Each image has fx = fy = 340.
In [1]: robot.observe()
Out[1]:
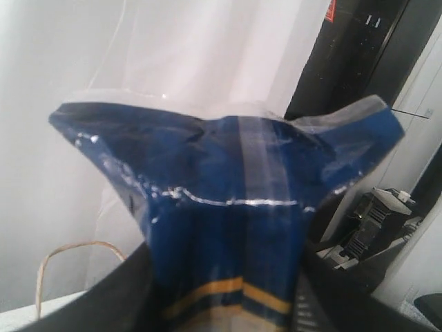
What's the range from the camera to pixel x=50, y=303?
The depth is 23.2 in.
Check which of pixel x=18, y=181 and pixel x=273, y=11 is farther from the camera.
Pixel x=273, y=11.
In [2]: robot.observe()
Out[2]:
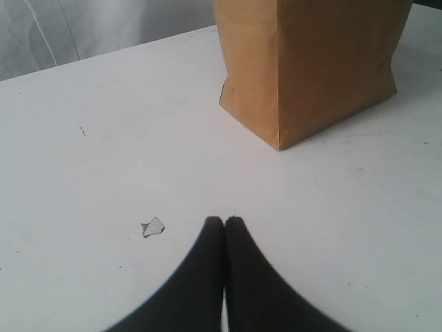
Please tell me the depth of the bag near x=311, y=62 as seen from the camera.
I'd say 13.8 in.
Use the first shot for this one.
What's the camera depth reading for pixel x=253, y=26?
27.0 in, roughly.
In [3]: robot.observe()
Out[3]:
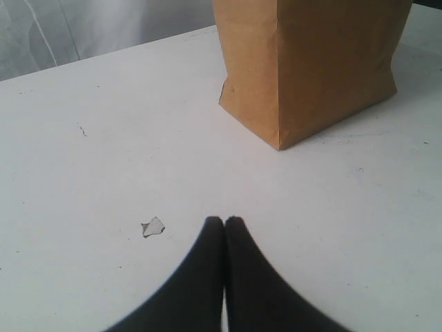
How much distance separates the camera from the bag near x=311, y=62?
Looks like 13.9 in.
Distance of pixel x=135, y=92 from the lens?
It's roughly 21.7 in from the lens.
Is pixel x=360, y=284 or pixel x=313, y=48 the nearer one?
Should be pixel x=360, y=284.
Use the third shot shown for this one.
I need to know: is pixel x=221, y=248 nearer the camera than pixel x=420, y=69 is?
Yep
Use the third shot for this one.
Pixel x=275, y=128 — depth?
Roughly 15.1 in.
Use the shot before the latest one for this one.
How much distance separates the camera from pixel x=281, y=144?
15.4 in.
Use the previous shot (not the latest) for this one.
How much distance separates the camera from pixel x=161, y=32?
It's about 31.7 in away.
